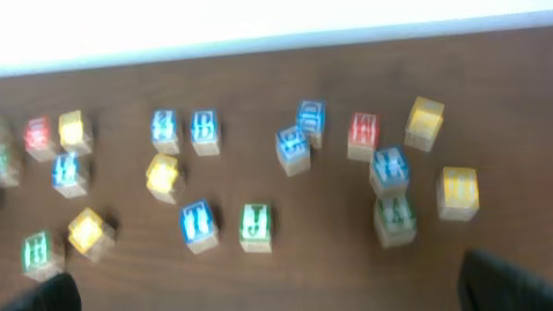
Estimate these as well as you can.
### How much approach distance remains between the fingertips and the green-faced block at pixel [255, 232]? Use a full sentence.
Ignoring sideways offset, the green-faced block at pixel [255, 232] is ahead of the fingertips along the tool axis by 23.4 centimeters.

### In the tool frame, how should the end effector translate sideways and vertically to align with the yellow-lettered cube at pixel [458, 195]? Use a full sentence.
Aligning the claw with the yellow-lettered cube at pixel [458, 195] in gripper coordinates takes 19.6 centimeters to the right and 11.6 centimeters down.

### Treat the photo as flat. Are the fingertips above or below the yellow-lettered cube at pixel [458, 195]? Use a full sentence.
In the photo, the fingertips are below the yellow-lettered cube at pixel [458, 195].

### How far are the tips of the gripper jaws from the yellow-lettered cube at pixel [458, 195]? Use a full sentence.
The distance from the fingertips to the yellow-lettered cube at pixel [458, 195] is 33.3 centimeters.

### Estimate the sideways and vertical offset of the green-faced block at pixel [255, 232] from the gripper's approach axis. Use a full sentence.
To line the gripper up with the green-faced block at pixel [255, 232] in its own frame, it should move 0.2 centimeters to the left and 15.4 centimeters down.

